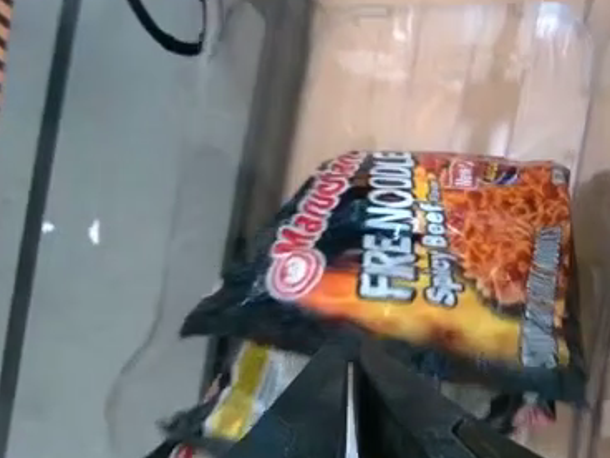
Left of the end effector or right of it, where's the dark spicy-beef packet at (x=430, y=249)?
Right.

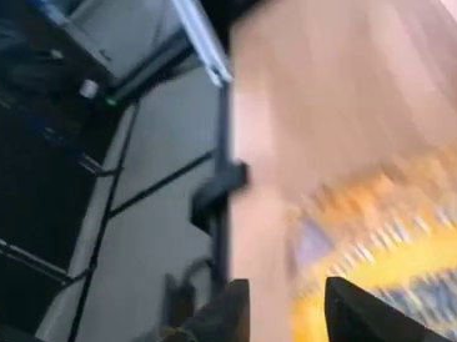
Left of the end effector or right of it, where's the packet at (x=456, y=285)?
Right.

